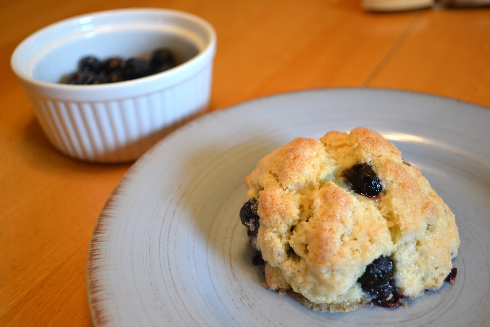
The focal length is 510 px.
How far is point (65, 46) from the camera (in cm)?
27.2
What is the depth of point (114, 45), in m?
0.29
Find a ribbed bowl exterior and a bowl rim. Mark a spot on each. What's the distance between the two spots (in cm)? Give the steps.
Ribbed bowl exterior: pixel (120, 120), depth ≈ 24.0 cm
Bowl rim: pixel (120, 85), depth ≈ 22.9 cm
Offset in the image plane ≈ 1.5 cm
Depth offset = 24.0 - 22.9 = 1.1 cm
Straight-line distance = √(offset in the image plane² + depth offset²) = √(1.5² + 1.1²) = 1.9 cm
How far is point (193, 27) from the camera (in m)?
0.28
